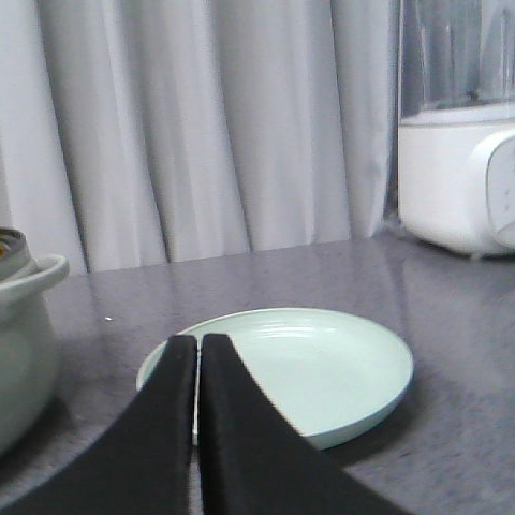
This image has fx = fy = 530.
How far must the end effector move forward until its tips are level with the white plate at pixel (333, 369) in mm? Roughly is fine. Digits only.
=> 240
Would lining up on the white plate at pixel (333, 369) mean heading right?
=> yes
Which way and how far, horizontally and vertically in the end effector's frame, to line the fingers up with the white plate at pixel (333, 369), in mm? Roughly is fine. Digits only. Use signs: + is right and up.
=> (104, -166)
